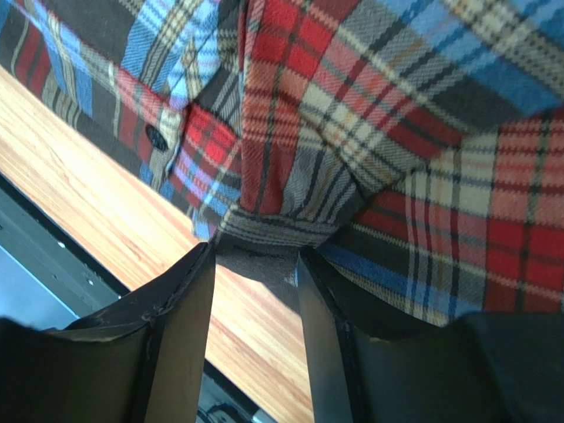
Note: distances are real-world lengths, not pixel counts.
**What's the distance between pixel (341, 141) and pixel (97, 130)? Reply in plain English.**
Approximately 4.9 inches.

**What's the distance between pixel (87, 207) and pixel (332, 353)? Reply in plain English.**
Approximately 9.4 inches.

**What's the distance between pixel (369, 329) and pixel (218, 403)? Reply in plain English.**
Approximately 13.3 inches.

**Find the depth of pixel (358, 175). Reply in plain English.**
Maybe 4.8 inches.

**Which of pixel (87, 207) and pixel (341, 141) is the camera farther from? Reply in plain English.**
Pixel (87, 207) is deeper.

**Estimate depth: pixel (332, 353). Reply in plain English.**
About 3.3 inches.

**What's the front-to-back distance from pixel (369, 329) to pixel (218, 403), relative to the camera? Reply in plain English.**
It's 11.3 inches farther away.

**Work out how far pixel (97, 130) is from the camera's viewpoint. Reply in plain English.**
Somewhere near 6.9 inches.

